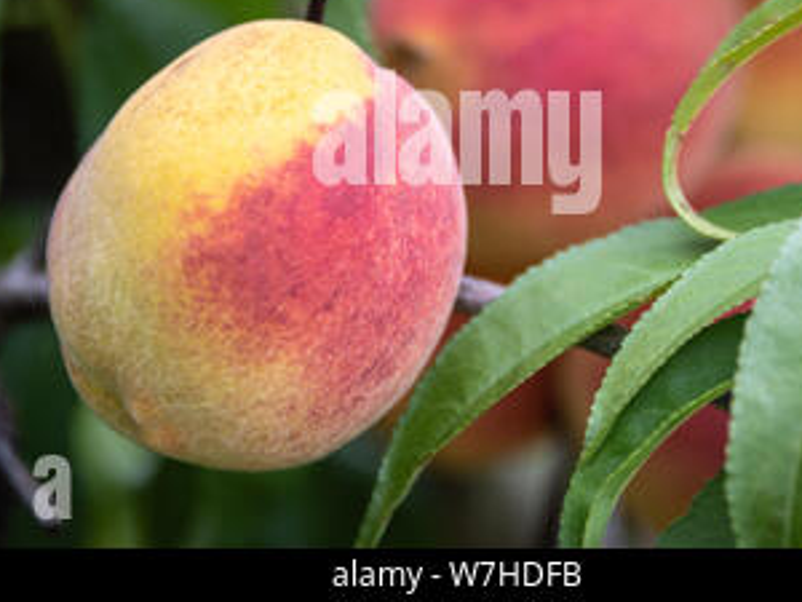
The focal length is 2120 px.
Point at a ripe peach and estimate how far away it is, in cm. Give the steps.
Position in the image: (252, 252)
Opposite edges: (188, 456), (322, 28)
Size in the image = √((322 - 188)² + (456 - 28)²) = 448 px
Actual size ≈ 6.9 cm
Depth = focal length × actual size / size in the image = 2120 × 6.9 / 448 = 32.7 cm
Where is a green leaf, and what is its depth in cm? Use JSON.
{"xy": [546, 330], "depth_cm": 34.3}
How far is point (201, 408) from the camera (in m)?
0.33
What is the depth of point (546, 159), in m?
0.46
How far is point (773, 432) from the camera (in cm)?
30.6
